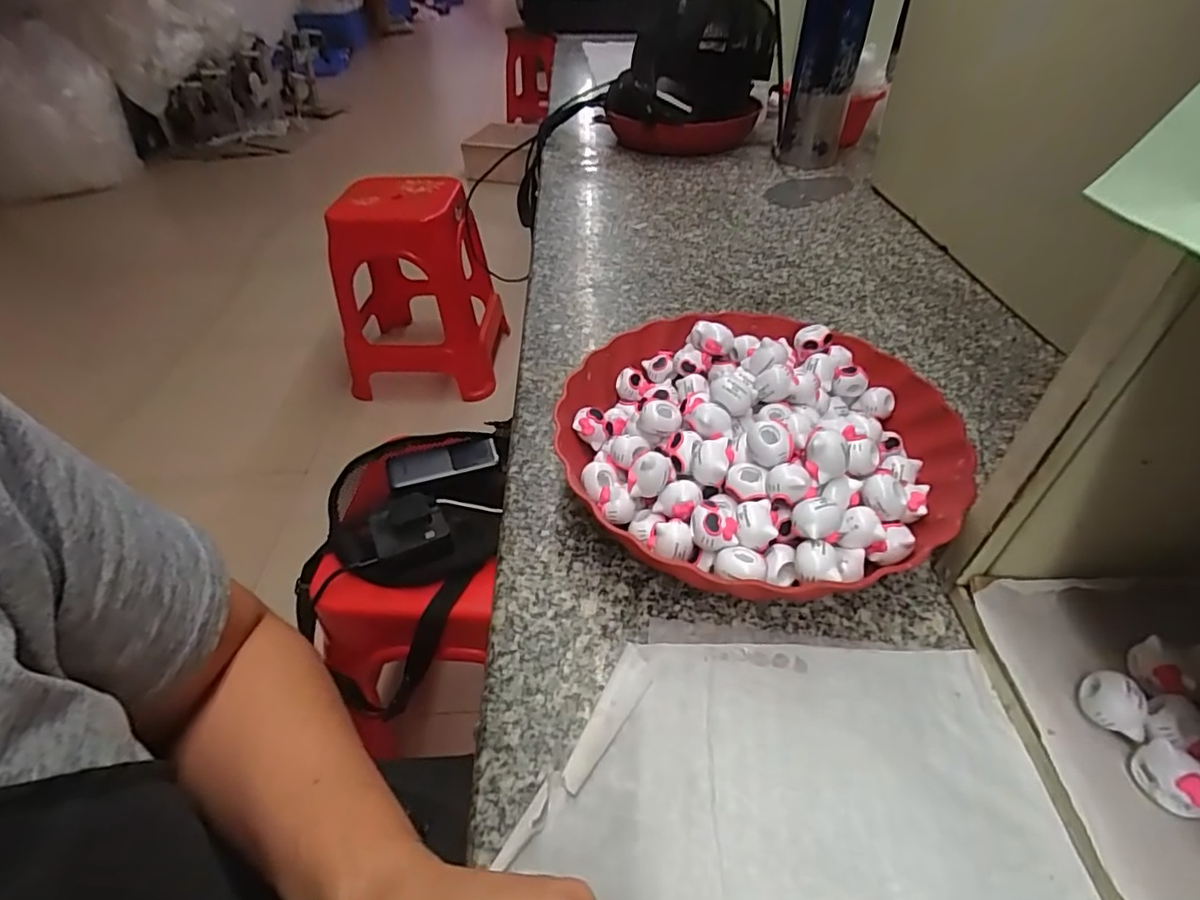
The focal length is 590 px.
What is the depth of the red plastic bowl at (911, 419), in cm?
36.7
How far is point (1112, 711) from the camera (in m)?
0.24
